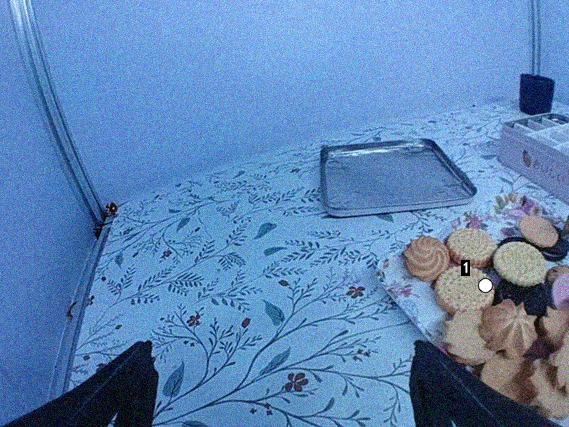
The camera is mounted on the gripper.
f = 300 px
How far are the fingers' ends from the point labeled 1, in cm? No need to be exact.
18 cm.
